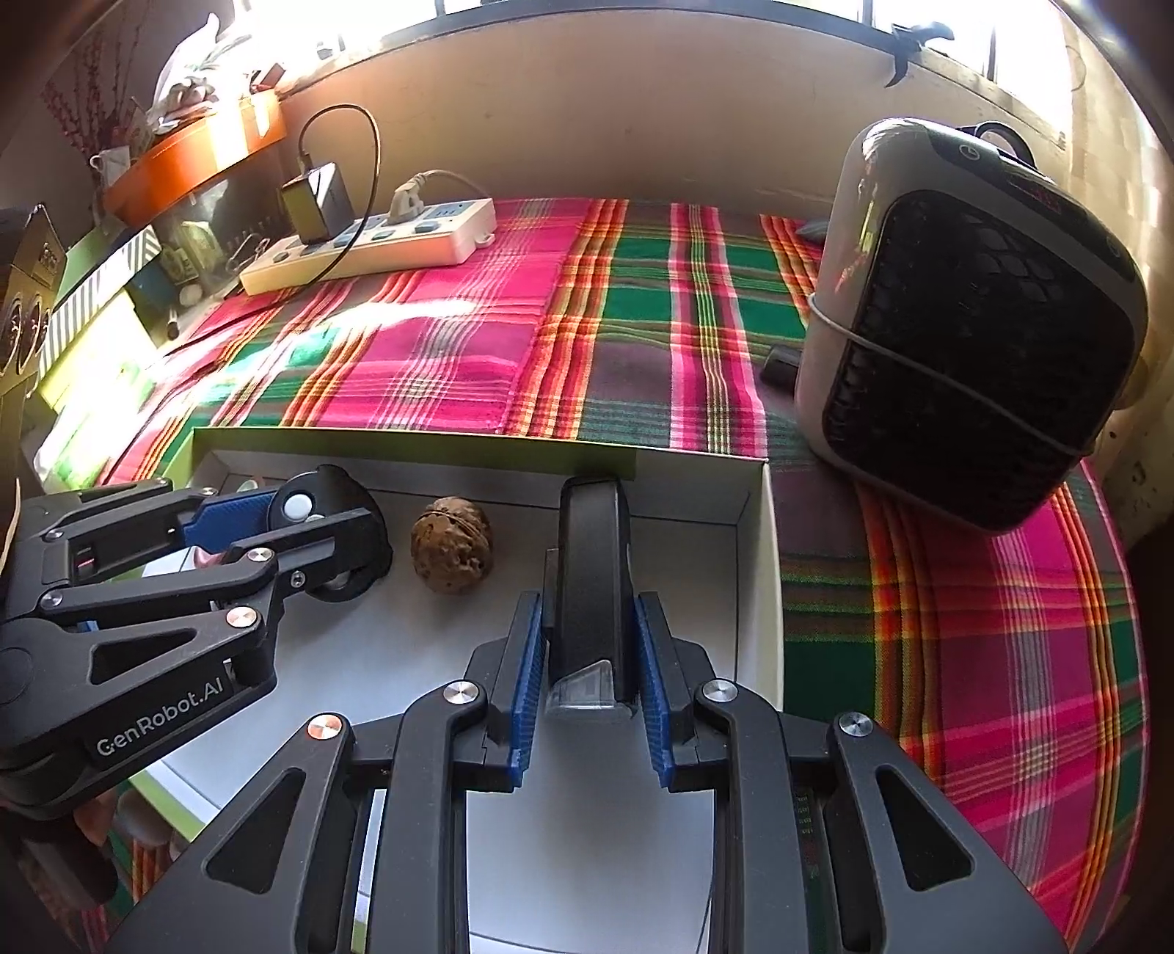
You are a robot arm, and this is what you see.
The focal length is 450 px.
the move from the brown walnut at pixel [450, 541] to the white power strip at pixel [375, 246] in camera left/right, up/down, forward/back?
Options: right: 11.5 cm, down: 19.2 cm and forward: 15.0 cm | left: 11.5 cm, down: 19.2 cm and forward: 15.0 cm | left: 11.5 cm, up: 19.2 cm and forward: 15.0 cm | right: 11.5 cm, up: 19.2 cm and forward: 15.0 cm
left: 11.5 cm, up: 19.2 cm and forward: 15.0 cm
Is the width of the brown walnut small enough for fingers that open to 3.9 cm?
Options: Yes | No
Yes
